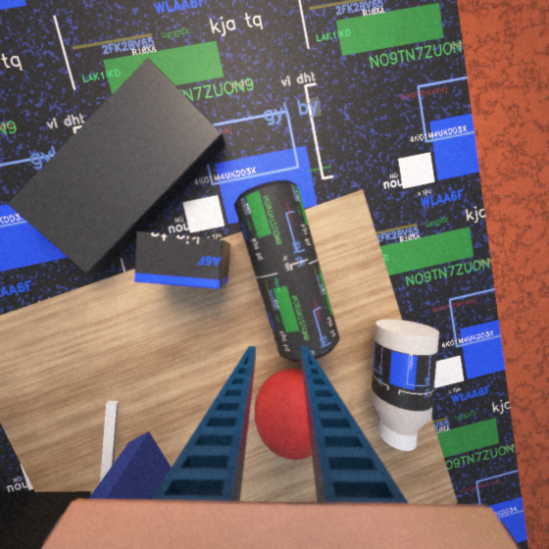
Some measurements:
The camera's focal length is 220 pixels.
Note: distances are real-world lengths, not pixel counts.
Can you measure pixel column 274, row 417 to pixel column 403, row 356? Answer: about 0.11 m
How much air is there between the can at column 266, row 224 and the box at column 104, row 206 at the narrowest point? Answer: about 0.05 m
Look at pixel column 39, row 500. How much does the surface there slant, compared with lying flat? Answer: about 90 degrees
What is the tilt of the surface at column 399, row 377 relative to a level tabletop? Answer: about 38 degrees
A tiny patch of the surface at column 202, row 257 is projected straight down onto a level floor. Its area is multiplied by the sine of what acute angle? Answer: about 90 degrees
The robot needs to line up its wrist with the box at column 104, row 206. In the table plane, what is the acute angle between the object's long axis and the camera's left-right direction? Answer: about 45 degrees
